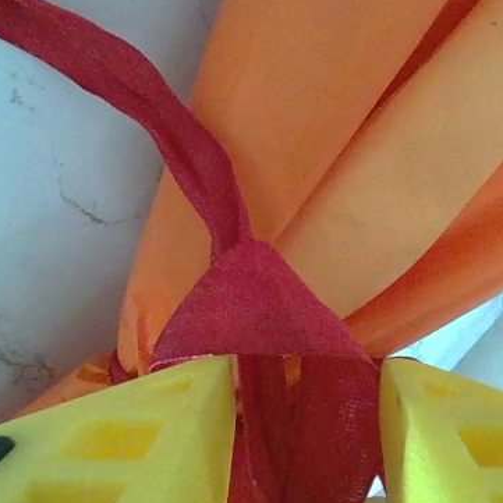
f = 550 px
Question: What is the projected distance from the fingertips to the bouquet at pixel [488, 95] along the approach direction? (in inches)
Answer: Around 2.1 inches.

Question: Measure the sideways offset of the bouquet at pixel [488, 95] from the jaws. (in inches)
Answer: Right 1.6 inches.

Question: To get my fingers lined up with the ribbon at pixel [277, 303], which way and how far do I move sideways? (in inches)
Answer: Left 0.2 inches.

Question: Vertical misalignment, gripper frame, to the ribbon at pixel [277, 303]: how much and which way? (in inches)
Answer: Up 0.5 inches.

